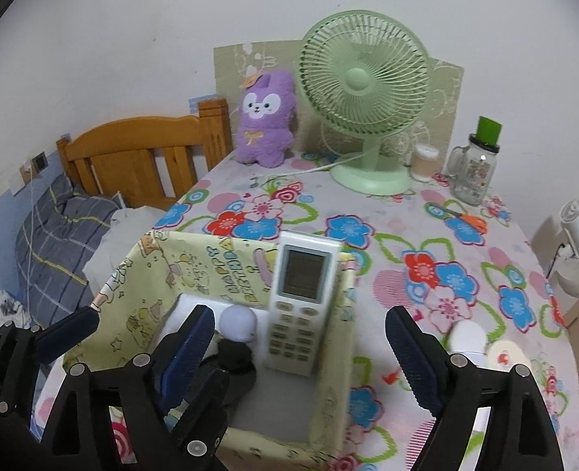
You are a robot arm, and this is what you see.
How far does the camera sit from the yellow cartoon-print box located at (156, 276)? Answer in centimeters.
22.5
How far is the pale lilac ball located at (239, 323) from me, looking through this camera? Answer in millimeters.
232
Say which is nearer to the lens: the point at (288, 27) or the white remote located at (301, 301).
white remote located at (301, 301)
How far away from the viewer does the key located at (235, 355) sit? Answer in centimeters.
20.5
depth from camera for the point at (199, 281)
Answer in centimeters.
24.0
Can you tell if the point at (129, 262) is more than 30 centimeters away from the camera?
no
